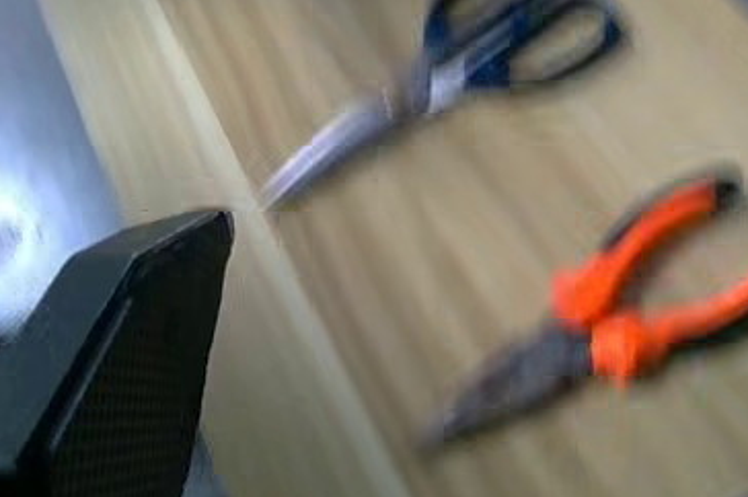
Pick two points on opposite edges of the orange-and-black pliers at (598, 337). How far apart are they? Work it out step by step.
Physical size ≈ 4.6 cm
Opposite edges: (561, 272), (623, 381)
Apparent size = √((623 - 561)² + (381 - 272)²) = 125 px
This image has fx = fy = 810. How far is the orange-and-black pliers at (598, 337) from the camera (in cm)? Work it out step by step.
Distance = focal length × physical size / apparent size = 810 × 4.6 / 125 = 29.8 cm
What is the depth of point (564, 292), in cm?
29.4
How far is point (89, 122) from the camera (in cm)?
36.4
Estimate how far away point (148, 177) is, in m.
0.340
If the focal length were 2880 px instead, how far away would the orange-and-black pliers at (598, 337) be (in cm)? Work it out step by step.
Distance = focal length × physical size / apparent size = 2880 × 4.6 / 125 = 106.0 cm
